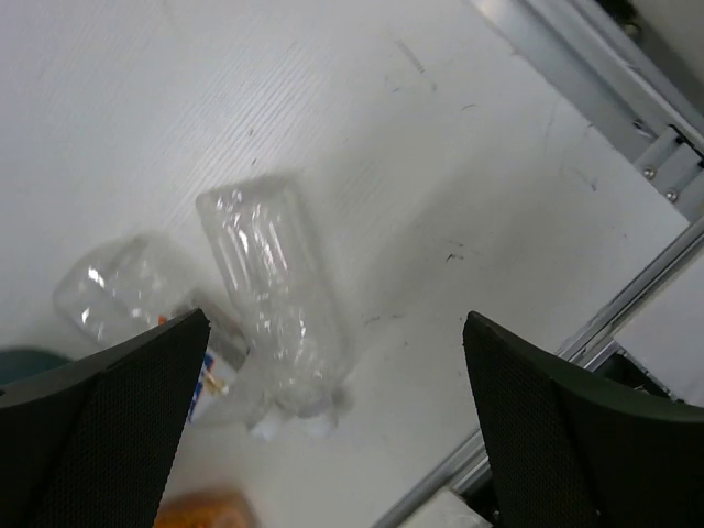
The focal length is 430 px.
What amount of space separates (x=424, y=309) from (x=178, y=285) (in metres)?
0.208

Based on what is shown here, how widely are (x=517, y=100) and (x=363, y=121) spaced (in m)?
0.117

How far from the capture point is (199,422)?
1.296 ft

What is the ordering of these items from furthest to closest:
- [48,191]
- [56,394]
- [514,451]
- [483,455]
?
[483,455] → [48,191] → [514,451] → [56,394]

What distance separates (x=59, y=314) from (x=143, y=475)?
334 mm

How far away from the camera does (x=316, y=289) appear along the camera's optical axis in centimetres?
36.2

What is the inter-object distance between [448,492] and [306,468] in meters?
0.136

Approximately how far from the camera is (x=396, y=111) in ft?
1.069

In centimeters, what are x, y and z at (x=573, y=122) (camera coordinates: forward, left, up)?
(32.7, -16.9, 11.3)

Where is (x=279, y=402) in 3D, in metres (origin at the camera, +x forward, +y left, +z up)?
(0.389, 0.066, -0.119)

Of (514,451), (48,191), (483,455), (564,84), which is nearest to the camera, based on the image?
(514,451)

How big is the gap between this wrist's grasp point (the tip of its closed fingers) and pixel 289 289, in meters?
0.218

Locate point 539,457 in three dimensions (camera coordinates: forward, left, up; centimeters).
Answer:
(8.8, -3.9, -3.9)

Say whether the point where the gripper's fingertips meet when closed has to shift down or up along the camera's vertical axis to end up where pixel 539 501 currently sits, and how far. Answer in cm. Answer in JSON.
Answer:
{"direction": "down", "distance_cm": 3.1}

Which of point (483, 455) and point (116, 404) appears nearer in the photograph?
point (116, 404)

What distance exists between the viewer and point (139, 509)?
0.104 m

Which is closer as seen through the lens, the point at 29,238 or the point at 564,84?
the point at 564,84

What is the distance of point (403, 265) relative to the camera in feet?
1.168

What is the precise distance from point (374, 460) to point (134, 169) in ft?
1.079

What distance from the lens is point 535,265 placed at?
13.94 inches

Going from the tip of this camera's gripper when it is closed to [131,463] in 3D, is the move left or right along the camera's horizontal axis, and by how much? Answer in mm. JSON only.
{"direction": "left", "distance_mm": 45}

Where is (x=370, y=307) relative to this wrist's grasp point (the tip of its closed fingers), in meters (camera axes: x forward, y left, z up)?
(0.216, -0.021, -0.014)

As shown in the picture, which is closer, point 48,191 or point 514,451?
point 514,451

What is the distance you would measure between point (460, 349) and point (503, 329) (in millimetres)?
263

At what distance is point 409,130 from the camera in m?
0.329

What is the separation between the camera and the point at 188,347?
13.3cm

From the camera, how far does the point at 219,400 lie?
0.385m
